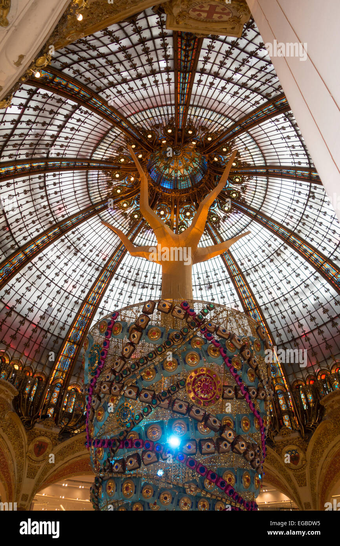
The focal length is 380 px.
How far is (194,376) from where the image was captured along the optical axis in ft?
28.3

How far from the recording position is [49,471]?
1781cm

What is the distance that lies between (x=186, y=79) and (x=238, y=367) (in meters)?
10.8

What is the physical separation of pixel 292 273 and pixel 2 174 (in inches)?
543

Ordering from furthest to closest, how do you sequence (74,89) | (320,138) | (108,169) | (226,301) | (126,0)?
(226,301) → (108,169) → (74,89) → (126,0) → (320,138)

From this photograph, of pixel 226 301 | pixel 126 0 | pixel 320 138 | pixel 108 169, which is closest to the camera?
pixel 320 138

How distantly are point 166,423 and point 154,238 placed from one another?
13230 mm

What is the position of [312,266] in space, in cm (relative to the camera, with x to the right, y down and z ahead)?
(672, -32, 1814)

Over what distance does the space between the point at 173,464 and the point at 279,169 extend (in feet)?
42.1

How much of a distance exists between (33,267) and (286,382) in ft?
45.4

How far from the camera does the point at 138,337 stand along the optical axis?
359 inches

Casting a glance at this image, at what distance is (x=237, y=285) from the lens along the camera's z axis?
66.4 feet

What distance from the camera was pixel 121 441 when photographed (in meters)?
8.21

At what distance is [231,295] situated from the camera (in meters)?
20.7

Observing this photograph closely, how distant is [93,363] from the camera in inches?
377

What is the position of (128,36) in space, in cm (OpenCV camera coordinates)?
(-134, -764, 1241)

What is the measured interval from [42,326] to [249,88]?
47.6 feet

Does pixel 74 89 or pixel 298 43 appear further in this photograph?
pixel 74 89

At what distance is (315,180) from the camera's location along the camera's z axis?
15445 mm

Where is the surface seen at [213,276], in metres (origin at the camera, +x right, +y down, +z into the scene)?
(2.36, 0.20, 20.75)

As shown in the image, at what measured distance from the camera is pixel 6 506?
1570 centimetres

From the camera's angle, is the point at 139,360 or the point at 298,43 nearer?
the point at 298,43

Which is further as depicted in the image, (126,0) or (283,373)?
(283,373)
